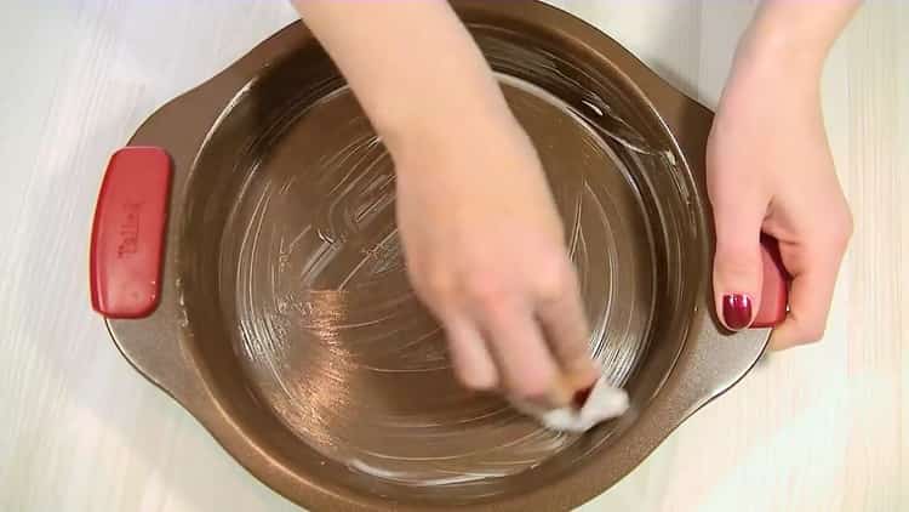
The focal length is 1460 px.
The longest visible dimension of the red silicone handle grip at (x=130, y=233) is 8.1 centimeters.
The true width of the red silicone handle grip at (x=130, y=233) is 3.4 centimeters.
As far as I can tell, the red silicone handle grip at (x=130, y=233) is 69.5 centimeters from the camera.
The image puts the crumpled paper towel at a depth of 72.8 centimeters.
